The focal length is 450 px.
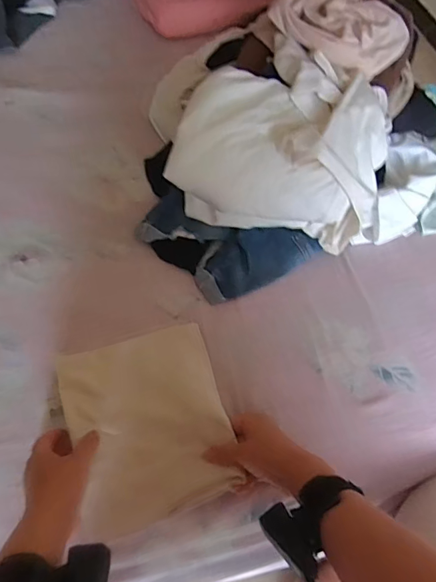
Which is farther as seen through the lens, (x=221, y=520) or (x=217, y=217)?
(x=217, y=217)

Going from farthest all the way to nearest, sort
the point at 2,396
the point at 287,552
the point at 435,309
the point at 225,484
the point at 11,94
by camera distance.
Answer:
1. the point at 11,94
2. the point at 435,309
3. the point at 2,396
4. the point at 225,484
5. the point at 287,552

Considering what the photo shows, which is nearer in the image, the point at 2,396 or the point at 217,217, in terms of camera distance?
the point at 2,396

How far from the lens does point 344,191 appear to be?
62.2cm

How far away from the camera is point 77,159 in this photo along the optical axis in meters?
0.80

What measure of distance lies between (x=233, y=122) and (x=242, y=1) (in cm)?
55.3

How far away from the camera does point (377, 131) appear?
0.64 metres

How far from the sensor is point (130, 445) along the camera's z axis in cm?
55.9

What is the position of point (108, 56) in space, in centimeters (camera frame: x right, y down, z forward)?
(-22.6, -48.2, 93.0)

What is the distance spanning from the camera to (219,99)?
0.58 metres

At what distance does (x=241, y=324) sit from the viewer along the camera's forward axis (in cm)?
64.8

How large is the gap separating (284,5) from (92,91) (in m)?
0.41

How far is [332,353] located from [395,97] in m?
0.44

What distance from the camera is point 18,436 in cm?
57.0

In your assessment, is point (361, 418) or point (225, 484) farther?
point (361, 418)

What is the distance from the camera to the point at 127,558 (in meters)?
0.56

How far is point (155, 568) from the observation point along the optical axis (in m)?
0.59

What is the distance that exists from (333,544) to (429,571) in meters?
0.09

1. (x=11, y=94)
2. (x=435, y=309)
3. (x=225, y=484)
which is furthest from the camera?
(x=11, y=94)

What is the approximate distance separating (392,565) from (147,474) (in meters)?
0.29

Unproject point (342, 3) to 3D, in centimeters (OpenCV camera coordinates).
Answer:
(18.9, -43.6, 68.7)

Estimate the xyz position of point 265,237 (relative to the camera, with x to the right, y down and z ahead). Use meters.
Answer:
(0.073, -0.084, 0.704)

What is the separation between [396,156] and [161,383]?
54.9 centimetres
